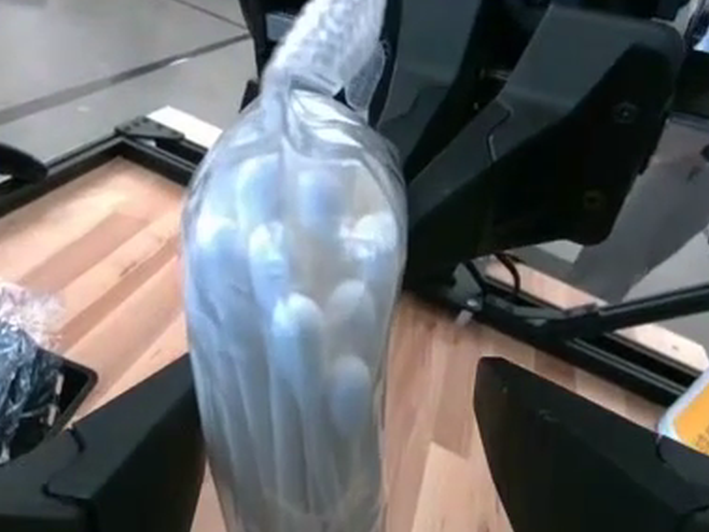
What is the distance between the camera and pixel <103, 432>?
7.1 centimetres
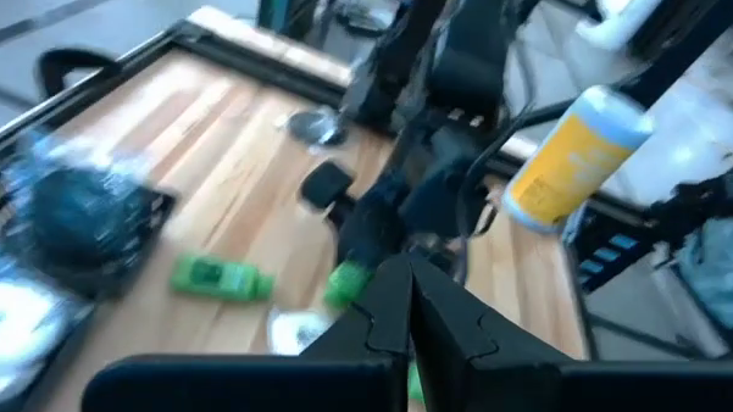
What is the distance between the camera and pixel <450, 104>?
33.9 centimetres
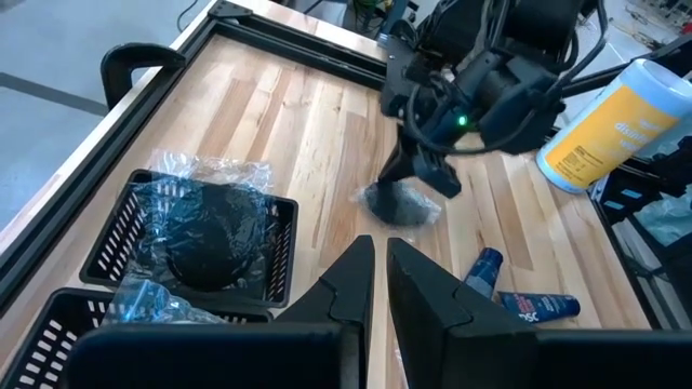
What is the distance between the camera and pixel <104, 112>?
151.5 centimetres
